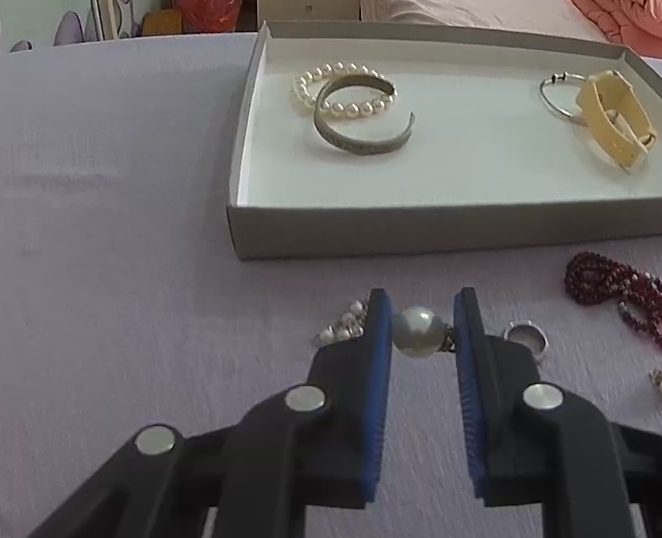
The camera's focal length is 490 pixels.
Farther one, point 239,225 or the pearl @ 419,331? point 239,225
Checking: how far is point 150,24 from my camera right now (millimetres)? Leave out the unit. 1572
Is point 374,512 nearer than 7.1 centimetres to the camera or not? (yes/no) No.
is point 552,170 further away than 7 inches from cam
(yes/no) Yes.
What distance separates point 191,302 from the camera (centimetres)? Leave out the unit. 22.5
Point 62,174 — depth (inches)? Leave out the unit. 11.0
